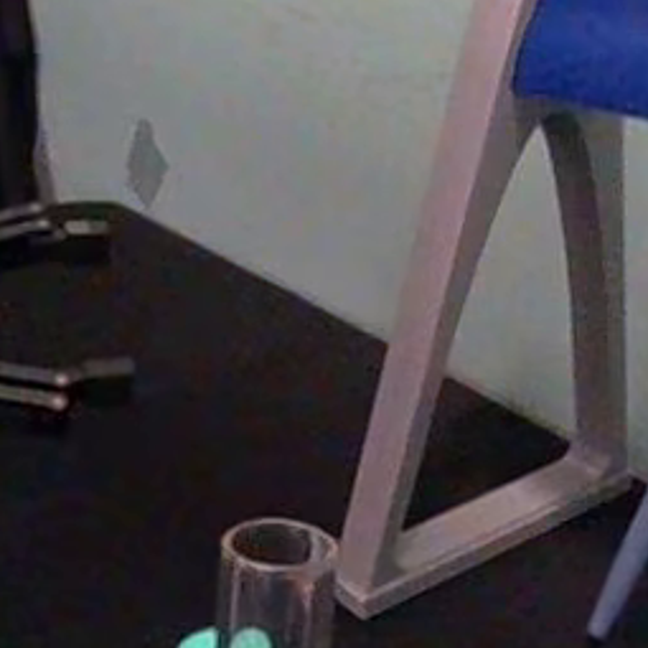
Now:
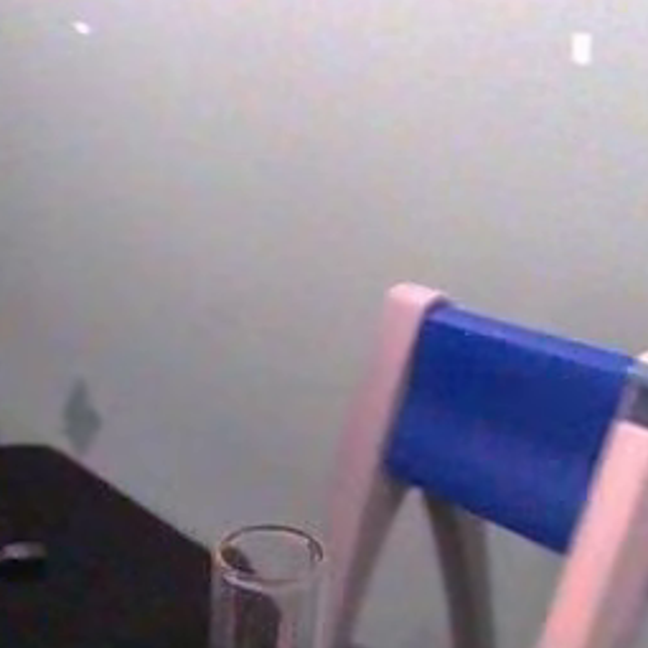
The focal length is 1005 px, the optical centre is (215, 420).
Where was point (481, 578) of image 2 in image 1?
[612, 249]
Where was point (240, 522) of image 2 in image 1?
[321, 252]
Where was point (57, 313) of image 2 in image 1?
[115, 44]
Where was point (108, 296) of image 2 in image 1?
[171, 11]
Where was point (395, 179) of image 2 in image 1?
out of view
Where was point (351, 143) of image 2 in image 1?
out of view
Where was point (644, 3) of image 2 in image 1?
out of view
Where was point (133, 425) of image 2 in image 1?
[202, 160]
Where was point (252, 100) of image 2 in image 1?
out of view
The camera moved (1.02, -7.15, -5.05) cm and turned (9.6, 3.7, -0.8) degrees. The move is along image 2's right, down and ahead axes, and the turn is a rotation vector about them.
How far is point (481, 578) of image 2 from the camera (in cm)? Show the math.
Match in image 1: (612, 249)
Lens distortion: small
Corrected for the turn = (612, 249) rotated by (-9.6, -3.7, 0.8) degrees = (535, 426)
Disparity in y = 426 - 578 = -152 px
Pixels from centre = 426 - 420 = 6 px
Depth = (focal length * move down - pixels from centre * move ahead) / disparity = (1005 * (-7.15) - 6 * (-5.05)) / (-152) = (-7185.75 - (-30.3)) / (-152) = -7155.45 / (-152) = 47.1 cm
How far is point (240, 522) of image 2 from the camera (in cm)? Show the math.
Match in image 1: (321, 252)
Lens distortion: small
Corrected for the turn = (321, 252) rotated by (-9.6, -3.7, 0.8) degrees = (256, 423)
Disparity in y = 423 - 522 = -99 px
Pixels from centre = 423 - 420 = 3 px
Depth = (focal length * move down - pixels from centre * move ahead) / disparity = (1005 * (-7.15) - 3 * (-5.05)) / (-99) = (-7185.75 - (-15.15)) / (-99) = -7170.6 / (-99) = 72.4 cm
